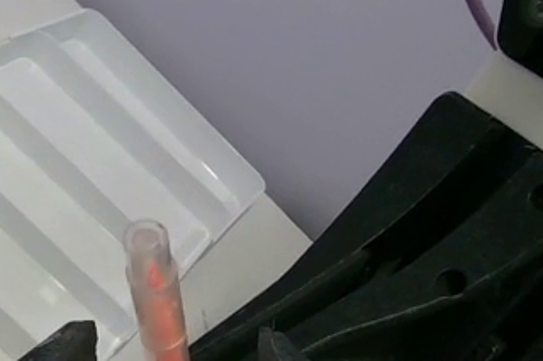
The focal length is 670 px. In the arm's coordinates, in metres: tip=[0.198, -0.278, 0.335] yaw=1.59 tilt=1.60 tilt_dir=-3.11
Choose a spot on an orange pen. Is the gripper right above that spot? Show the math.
Orange pen: pixel (151, 268)
Going straight down, the gripper lands at: (167, 345)
Offset right in the picture ≈ -0.016 m
Offset up in the picture ≈ 0.000 m
Picture right, in the arm's axes = (cos(yaw), sin(yaw)) = (cos(1.59), sin(1.59)) = (-0.019, 1.000)
Picture up, in the arm's axes = (-sin(yaw), cos(yaw)) = (-1.000, -0.019)
Move = offset right × picture right + offset up × picture up = -0.016 × (-0.019, 1.000) + 0.000 × (-1.000, -0.019) = (0.000, -0.016) m
Goal = tip + move = (0.198, -0.278) + (0.000, -0.016) = (0.198, -0.294) m
Distance to move = √(0.000² + (-0.016)²) = 0.016 m
Lined up (within 0.02 m)? 0.016 < 0.02, so yes
